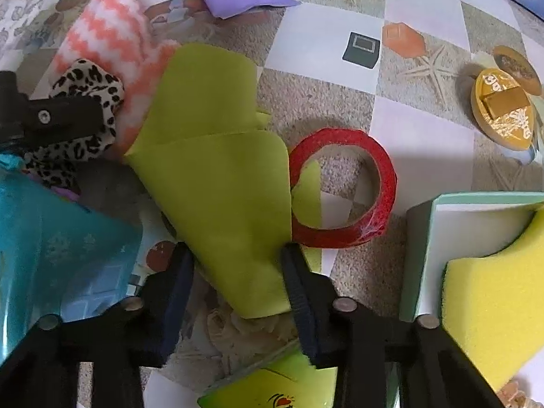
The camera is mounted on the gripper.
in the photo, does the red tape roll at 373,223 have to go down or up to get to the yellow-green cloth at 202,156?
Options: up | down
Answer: up
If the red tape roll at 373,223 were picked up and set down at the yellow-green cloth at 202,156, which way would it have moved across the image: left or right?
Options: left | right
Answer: left
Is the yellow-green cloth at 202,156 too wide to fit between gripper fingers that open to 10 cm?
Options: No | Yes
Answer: No
